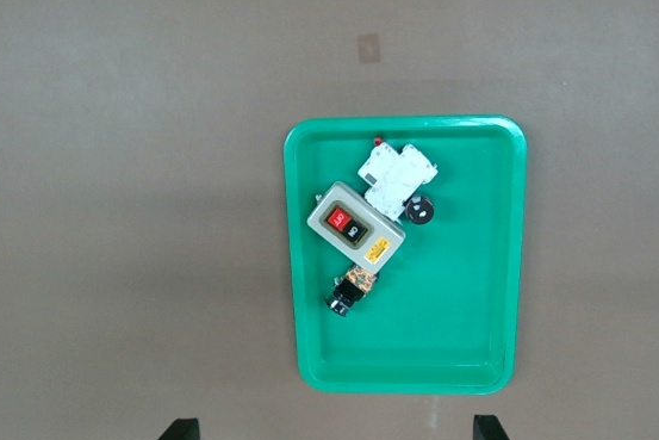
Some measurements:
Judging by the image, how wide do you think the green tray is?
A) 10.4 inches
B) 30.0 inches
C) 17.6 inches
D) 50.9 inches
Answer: A
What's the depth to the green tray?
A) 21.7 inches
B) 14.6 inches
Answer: A
